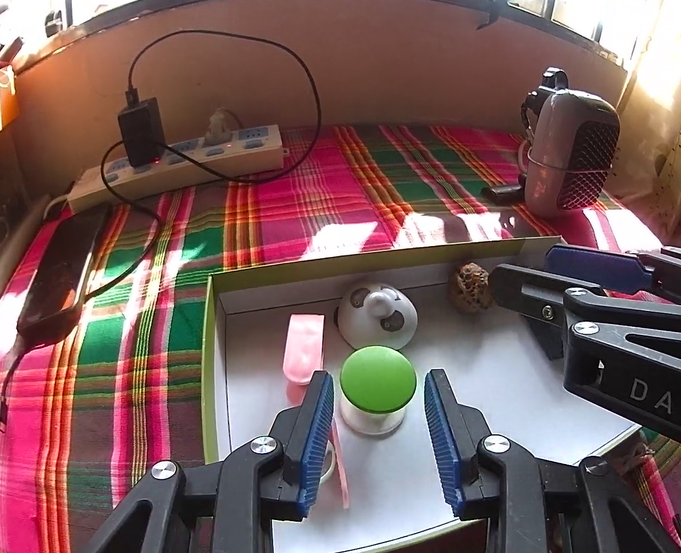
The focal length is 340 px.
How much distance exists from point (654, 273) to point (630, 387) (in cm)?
9.0

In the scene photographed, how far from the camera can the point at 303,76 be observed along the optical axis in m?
0.379

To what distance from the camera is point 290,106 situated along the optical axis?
403mm

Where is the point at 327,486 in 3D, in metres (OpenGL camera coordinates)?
(-0.008, -0.093, -0.130)

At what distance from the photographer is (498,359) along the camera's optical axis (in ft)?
0.586

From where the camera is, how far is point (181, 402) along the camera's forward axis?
16.0cm

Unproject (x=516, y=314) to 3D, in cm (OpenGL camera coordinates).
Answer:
(11.6, -2.5, -20.2)

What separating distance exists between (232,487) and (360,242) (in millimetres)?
205

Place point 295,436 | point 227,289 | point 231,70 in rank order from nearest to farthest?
point 295,436, point 227,289, point 231,70

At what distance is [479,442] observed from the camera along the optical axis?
2.89 inches

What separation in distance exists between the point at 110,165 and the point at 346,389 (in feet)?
1.256

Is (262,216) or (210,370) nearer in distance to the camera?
(210,370)

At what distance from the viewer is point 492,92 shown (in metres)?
0.430

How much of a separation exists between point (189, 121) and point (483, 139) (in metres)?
0.409

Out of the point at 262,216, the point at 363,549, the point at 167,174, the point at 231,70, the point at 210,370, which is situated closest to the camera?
the point at 363,549

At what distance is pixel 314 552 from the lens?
0.357ft

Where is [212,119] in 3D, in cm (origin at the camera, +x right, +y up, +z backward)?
(-14.5, 17.3, -32.8)

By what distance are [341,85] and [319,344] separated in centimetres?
37.1

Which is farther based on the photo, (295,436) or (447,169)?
(447,169)

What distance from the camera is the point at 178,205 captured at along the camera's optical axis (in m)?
0.296

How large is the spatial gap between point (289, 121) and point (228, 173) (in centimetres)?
14.7

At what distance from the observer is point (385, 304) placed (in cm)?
17.6

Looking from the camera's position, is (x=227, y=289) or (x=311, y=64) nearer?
(x=227, y=289)
